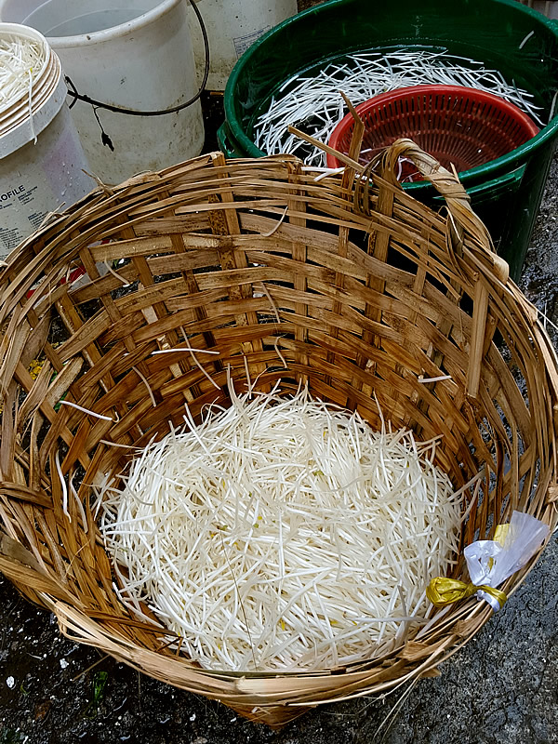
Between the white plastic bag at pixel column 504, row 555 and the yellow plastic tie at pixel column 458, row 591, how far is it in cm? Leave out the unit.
5.2

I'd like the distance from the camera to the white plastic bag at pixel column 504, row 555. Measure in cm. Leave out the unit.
80.1

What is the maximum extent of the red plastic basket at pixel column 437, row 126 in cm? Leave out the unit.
26.2

